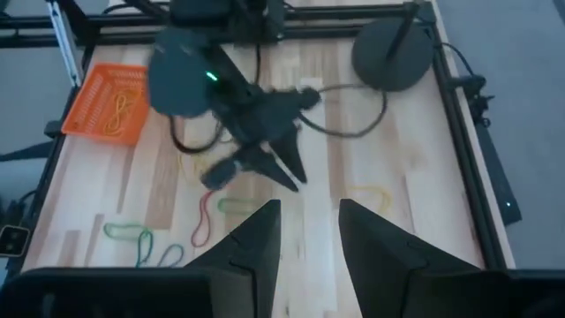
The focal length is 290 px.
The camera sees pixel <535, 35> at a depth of 1621 millimeters.
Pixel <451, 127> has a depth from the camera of 520 millimeters.
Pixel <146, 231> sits 466 millimeters from the camera.
